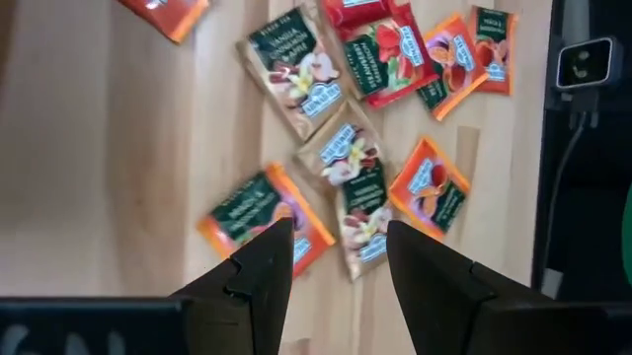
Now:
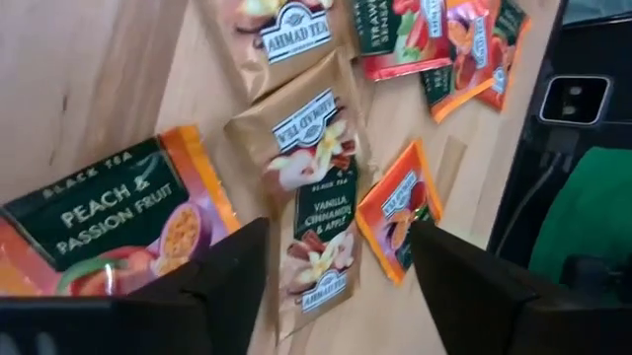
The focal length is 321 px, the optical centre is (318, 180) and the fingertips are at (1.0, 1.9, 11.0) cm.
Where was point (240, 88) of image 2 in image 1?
[296, 136]
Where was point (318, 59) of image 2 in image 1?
[337, 108]
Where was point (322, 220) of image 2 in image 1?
[362, 201]
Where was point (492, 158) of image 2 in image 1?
[514, 131]
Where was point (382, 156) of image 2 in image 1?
[401, 153]
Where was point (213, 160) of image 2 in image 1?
[291, 177]
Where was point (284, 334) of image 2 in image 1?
[355, 276]
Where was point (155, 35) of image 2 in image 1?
[251, 119]
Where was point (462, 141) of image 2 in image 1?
[474, 126]
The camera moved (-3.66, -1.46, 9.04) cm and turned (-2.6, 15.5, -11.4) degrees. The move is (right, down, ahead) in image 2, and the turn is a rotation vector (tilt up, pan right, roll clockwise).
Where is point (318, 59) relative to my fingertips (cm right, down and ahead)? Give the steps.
Same point in image 1: (337, 108)
Lens distortion: small
With the camera's turn undone = (337, 108) rotated by (2.6, -15.5, 11.4) degrees = (265, 88)
Disparity in x = 265 - 318 = -53 px
Pixels from centre = 265 - 318 = -53 px
Depth = (focal length * move right - pixels from centre * move ahead) / disparity = (321 * (-3.66) - (-53) * 9.04) / (-53) = (-1174.86 - (-479.12)) / (-53) = -695.74 / (-53) = 13.1 cm
Right of the camera = (x - centre x) * depth / focal length = (318 - 318) * 13.1 / 321 = 0.0 cm
Down from the camera = (y - centre y) * depth / focal length = (59 - 180) * 13.1 / 321 = -4.9 cm
Offset = (right, down, depth) - fingertips = (0.0, -4.9, 13.1) - (1.0, 1.9, 11.0) = (-1.0, -6.8, 2.1) cm
Is that point where the fingertips would close? no
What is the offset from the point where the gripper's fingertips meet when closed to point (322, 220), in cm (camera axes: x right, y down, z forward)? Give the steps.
Same point in image 1: (362, 201)
Lens distortion: small
With the camera's turn undone = (362, 201) rotated by (2.6, -15.5, 11.4) degrees = (272, 186)
Disparity in x = 272 - 322 = -50 px
Pixels from centre = 272 - 318 = -46 px
Depth = (focal length * move right - pixels from centre * move ahead) / disparity = (321 * (-3.66) - (-46) * 9.04) / (-50) = (-1174.86 - (-415.84)) / (-50) = -759.02 / (-50) = 15.2 cm
Right of the camera = (x - centre x) * depth / focal length = (322 - 318) * 15.2 / 321 = 0.2 cm
Down from the camera = (y - centre y) * depth / focal length = (220 - 180) * 15.2 / 321 = 1.9 cm
Offset = (right, down, depth) - fingertips = (0.2, 1.9, 15.2) - (1.0, 1.9, 11.0) = (-0.8, 0.0, 4.2) cm
Is that point where the fingertips would close? no
